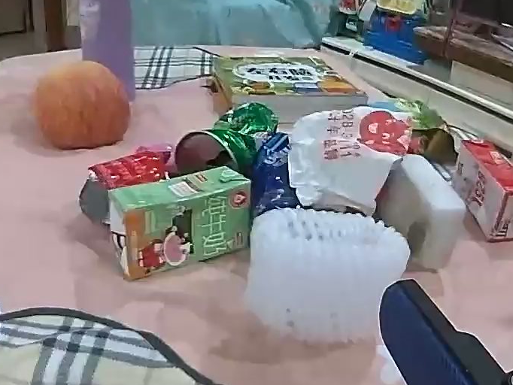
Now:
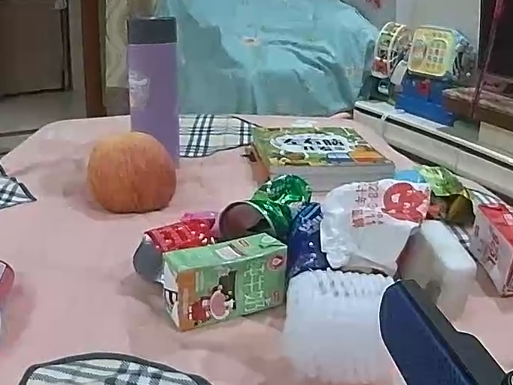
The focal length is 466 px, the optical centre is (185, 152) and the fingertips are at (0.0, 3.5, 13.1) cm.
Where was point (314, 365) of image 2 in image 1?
[285, 320]
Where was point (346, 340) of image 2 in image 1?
[321, 291]
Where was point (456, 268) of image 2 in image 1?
[443, 209]
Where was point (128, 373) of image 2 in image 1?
[70, 331]
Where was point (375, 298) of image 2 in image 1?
[356, 240]
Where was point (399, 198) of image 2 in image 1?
[377, 127]
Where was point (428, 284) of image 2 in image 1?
[411, 227]
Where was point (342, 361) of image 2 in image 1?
[318, 315]
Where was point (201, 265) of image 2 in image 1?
[152, 203]
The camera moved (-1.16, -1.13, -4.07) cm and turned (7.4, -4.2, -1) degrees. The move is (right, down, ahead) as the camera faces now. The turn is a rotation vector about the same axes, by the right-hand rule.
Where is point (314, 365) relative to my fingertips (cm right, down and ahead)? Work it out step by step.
In image 1: (285, 320)
Lens distortion: too large to triangulate
Estimated depth ≈ 23.8 cm
Right of the camera ≈ 7.4 cm
Down from the camera ≈ 12.1 cm
Offset = (right, down, depth) - fingertips = (7.4, 12.1, 23.8) - (0.0, 3.5, 13.1) = (7.4, 8.6, 10.7) cm
Between the fingers? no
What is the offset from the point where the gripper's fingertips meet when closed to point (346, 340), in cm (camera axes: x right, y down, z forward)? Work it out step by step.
In image 1: (321, 291)
Lens distortion: too large to triangulate
Estimated depth ≈ 23.0 cm
Right of the camera ≈ 8.9 cm
Down from the camera ≈ 10.4 cm
Offset = (right, down, depth) - fingertips = (8.9, 10.4, 23.0) - (0.0, 3.5, 13.1) = (8.9, 6.9, 9.9) cm
Between the fingers? no
